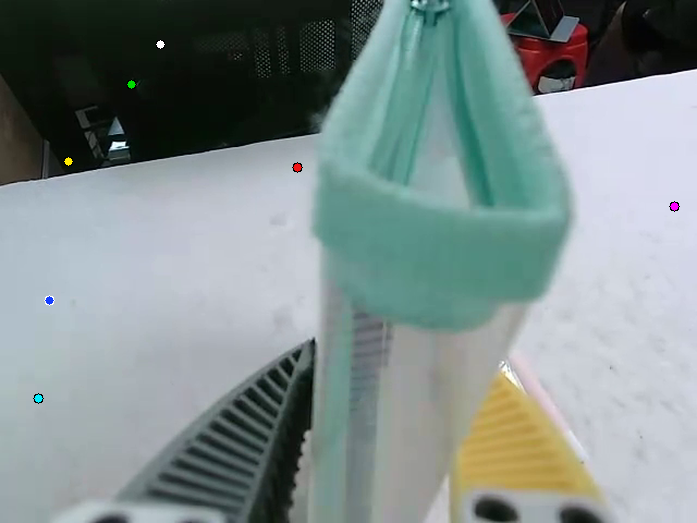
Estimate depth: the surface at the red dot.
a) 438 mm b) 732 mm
a)
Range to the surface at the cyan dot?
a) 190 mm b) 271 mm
b)
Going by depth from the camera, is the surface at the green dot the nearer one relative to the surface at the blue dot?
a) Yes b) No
b)
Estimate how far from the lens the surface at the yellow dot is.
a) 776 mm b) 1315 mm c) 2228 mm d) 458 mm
b)
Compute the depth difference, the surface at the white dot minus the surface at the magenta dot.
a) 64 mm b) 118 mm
b)
